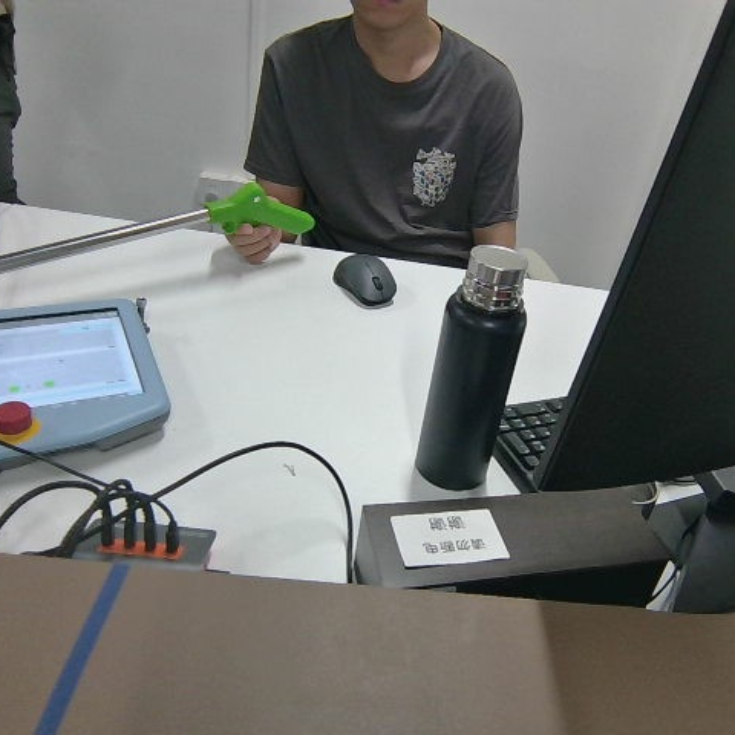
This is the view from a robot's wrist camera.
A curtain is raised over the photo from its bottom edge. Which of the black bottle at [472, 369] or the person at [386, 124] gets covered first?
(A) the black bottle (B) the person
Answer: (A) the black bottle
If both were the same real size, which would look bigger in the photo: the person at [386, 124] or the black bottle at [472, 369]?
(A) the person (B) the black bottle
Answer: (B) the black bottle
